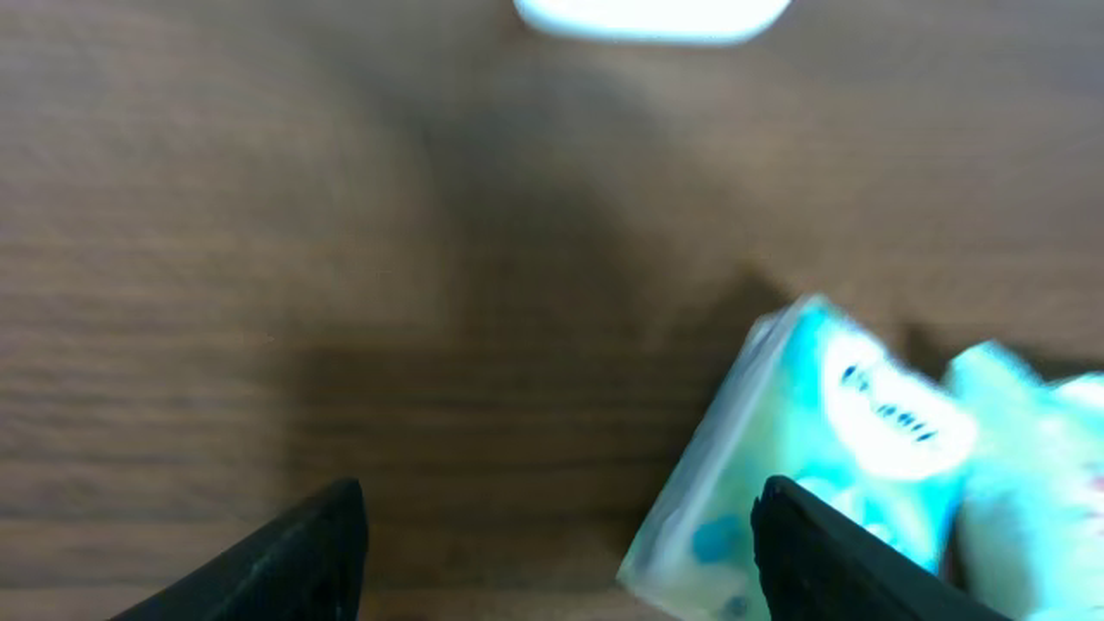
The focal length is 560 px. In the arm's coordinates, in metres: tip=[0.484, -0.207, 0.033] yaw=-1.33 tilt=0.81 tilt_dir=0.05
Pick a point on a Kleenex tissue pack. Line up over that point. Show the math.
Kleenex tissue pack: pixel (825, 416)
Where the gripper would land: (520, 508)
Error right in the picture ≈ 0.057 m
Error up in the picture ≈ 0.018 m
Picture right, in the arm's axes = (cos(yaw), sin(yaw)) = (cos(-1.33), sin(-1.33)) = (0.238, -0.971)
Picture up, in the arm's axes = (-sin(yaw), cos(yaw)) = (0.971, 0.238)
Move = error right * picture right + error up * picture up = 0.057 * (0.238, -0.971) + 0.018 * (0.971, 0.238) = (0.031, -0.051) m
Goal = tip + move = (0.484, -0.207) + (0.031, -0.051) = (0.515, -0.258) m
Distance to move = sqrt(0.031^2 + (-0.051)^2) = 0.060 m
Already lined up (within 0.02 m)? 0.060 >= 0.02, so no
